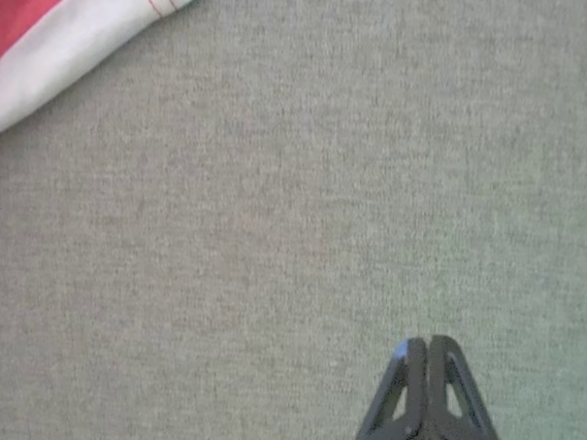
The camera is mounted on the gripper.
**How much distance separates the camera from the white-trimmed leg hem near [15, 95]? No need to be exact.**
0.21 m

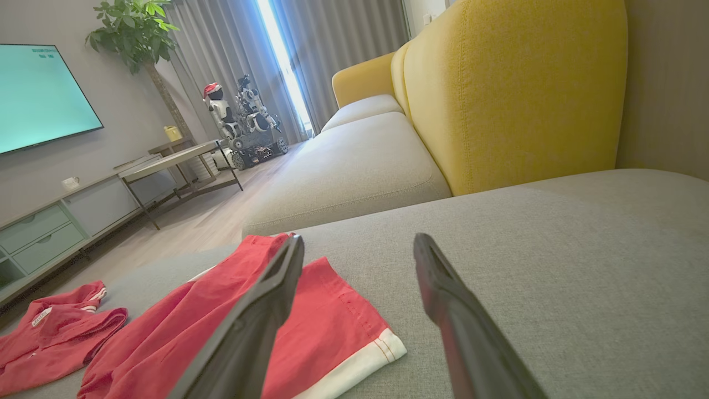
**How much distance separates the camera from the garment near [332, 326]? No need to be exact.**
0.25 m

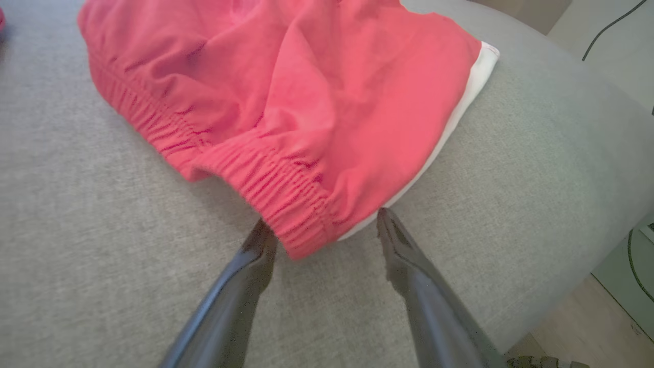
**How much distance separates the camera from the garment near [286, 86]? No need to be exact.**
0.12 m

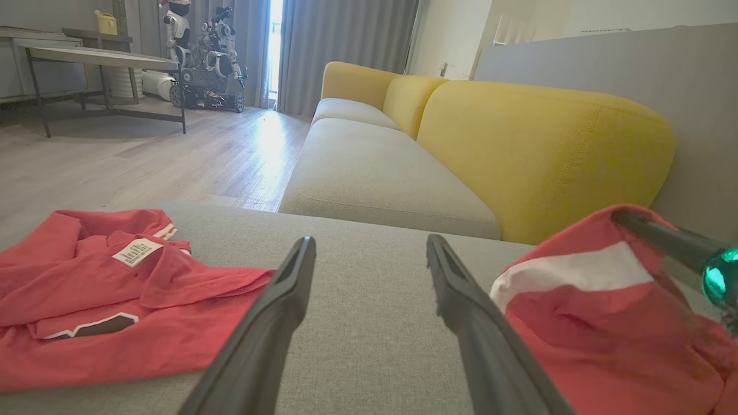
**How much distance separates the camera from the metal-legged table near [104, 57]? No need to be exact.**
1.43 m

